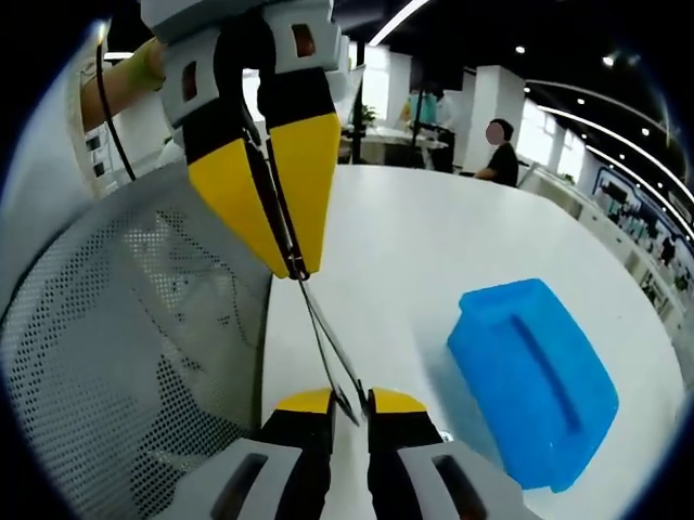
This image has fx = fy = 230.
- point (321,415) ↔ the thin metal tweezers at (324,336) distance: 11.9 cm
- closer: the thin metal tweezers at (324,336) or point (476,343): point (476,343)
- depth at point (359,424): 13.5 cm
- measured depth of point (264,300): 23.2 cm
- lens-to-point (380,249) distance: 29.6 cm
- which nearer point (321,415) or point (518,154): point (321,415)
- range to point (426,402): 14.8 cm
